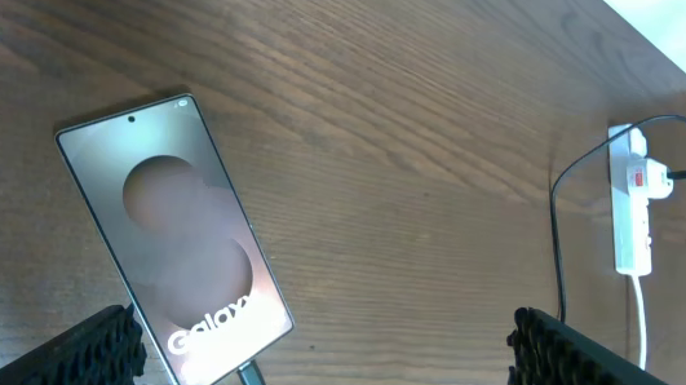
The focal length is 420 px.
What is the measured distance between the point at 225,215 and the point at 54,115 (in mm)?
105

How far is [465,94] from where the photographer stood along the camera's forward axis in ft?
1.39

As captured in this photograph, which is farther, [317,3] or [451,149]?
[451,149]

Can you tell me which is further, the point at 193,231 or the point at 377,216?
the point at 377,216

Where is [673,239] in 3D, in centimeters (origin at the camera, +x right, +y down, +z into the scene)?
(56.0, 8.0, 71.4)

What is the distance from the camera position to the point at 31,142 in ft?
0.69

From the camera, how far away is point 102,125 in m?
0.22

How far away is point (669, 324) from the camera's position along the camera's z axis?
0.66m

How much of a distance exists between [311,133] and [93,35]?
14.9 centimetres

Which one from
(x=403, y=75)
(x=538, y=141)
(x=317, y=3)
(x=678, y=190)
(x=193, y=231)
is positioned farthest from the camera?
(x=678, y=190)

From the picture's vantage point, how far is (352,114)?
1.096ft

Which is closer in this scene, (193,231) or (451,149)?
(193,231)

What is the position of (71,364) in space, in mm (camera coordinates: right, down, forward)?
(-44, 28, 67)

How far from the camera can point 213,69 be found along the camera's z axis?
0.886 ft

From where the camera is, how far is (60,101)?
0.716 ft

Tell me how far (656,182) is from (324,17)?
1.599 feet

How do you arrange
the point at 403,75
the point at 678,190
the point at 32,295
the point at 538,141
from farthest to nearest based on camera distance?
1. the point at 678,190
2. the point at 538,141
3. the point at 403,75
4. the point at 32,295

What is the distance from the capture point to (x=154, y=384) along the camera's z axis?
0.762 ft

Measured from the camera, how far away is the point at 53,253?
0.21 m

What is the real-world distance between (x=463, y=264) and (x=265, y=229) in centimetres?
20.2

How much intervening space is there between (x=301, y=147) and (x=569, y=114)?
0.41 m

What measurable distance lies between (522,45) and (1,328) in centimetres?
53.8

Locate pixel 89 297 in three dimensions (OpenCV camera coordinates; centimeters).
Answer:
(-13.3, 5.5, 21.8)
